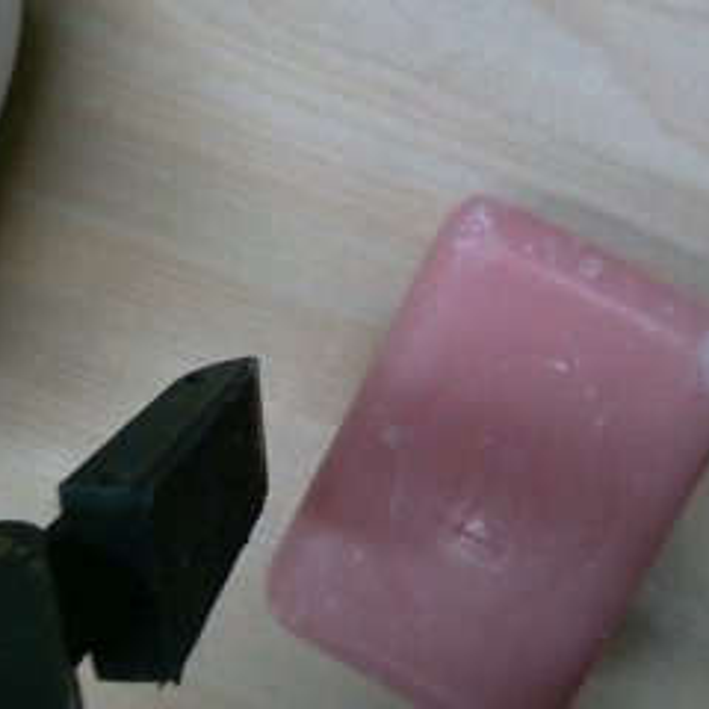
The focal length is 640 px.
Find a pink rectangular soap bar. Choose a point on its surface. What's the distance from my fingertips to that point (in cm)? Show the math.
Where the fingertips would meet: pixel (498, 391), depth ~ 11.2 cm
Pink rectangular soap bar: pixel (556, 391), depth ~ 9.2 cm
Forward = object depth - fingertip depth = 9.2 - 11.2 = -2.0 cm
Right of the fingertips ~ 0.7 cm
Down from the fingertips ~ -0.1 cm
Straight-line distance = sqrt(forward**2 + right**2 + down**2) = sqrt((-2.0)**2 + 0.7**2 + (-0.1)**2) = 2.1 cm
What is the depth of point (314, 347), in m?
0.126
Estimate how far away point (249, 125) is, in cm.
12.5
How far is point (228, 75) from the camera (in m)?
0.125
